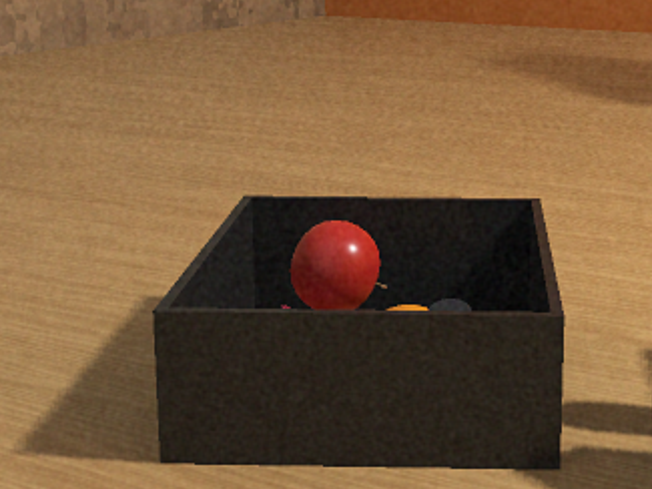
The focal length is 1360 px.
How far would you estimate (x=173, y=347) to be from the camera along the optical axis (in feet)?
3.333

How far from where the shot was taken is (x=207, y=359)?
1015mm

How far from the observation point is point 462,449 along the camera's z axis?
39.83 inches

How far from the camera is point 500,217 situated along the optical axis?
1.363m

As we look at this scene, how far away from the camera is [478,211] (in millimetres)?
1364

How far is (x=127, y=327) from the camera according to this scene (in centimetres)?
137.1

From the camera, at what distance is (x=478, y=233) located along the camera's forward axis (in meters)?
1.369

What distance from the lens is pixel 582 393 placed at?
116.1cm
